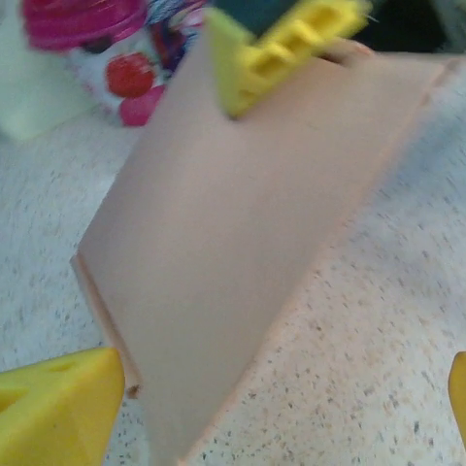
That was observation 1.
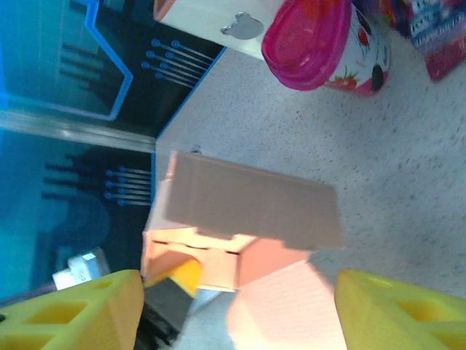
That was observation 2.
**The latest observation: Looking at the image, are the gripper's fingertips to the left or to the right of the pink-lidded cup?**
left

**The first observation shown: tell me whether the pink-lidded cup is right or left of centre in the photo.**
left

